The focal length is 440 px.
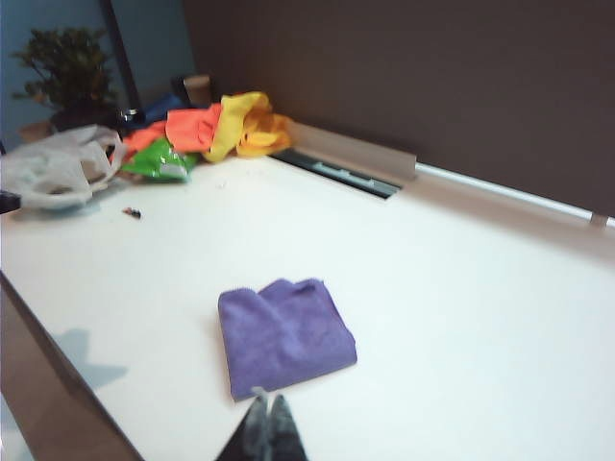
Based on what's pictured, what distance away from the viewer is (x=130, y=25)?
293.5cm

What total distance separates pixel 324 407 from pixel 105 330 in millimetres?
319

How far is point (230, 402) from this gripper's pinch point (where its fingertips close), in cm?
42.3

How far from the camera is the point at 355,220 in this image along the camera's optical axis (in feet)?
2.520

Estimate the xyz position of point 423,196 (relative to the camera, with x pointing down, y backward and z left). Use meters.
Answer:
(-0.062, -0.821, -0.207)

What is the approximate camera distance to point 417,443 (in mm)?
428

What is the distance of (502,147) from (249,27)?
2.080ft

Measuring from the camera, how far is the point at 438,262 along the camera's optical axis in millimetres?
655

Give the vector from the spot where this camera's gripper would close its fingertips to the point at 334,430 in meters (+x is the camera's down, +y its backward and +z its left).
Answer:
(0.167, -0.349, -0.031)

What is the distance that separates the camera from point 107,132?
3.047 ft

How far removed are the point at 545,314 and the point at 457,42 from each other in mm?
439

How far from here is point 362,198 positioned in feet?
2.726

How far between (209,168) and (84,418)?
85.6 centimetres

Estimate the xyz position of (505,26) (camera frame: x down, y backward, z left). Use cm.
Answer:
(-29.9, -64.7, -28.4)

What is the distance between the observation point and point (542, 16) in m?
0.609

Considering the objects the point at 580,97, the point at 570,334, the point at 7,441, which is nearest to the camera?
the point at 7,441

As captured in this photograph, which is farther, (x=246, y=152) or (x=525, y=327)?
(x=246, y=152)

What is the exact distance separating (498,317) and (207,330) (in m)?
0.375

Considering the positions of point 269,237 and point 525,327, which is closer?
point 525,327

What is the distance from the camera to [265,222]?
0.786 metres

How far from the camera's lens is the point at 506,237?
0.695 meters

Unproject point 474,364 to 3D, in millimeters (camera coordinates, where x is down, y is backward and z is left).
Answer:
(154, -499, -183)

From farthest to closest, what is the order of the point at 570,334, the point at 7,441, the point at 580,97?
the point at 580,97 > the point at 570,334 > the point at 7,441

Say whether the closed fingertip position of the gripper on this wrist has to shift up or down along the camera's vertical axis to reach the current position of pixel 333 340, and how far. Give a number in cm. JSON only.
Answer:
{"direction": "down", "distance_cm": 9.3}

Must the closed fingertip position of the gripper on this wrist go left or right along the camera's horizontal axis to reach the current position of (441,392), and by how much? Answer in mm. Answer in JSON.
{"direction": "right", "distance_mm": 148}

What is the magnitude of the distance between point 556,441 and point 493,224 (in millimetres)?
381

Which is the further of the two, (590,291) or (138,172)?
(138,172)
